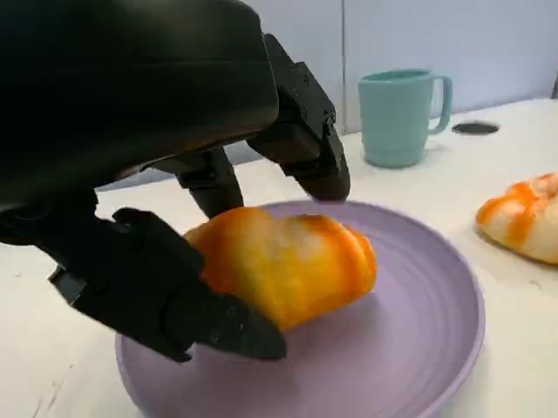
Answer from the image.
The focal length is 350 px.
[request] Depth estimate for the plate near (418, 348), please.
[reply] 156 mm.
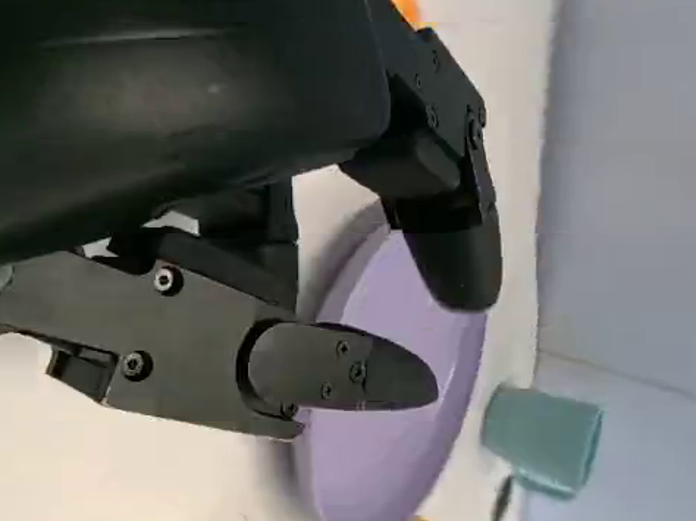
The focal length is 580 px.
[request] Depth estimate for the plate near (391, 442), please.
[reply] 345 mm.
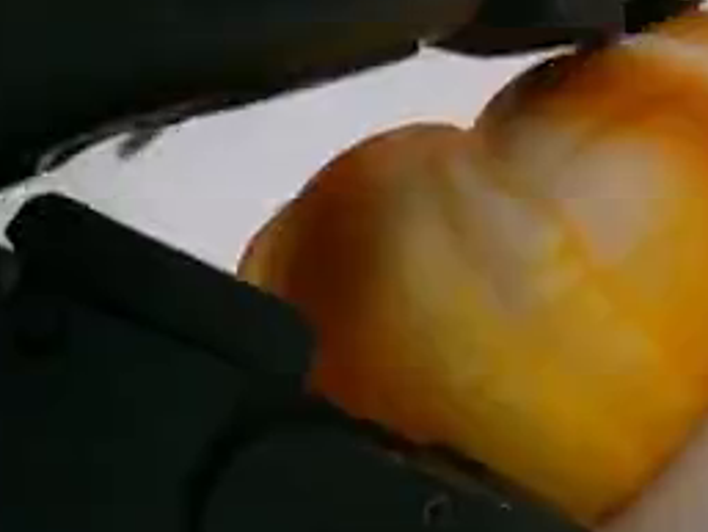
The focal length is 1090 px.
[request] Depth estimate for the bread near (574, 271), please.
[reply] 127 mm.
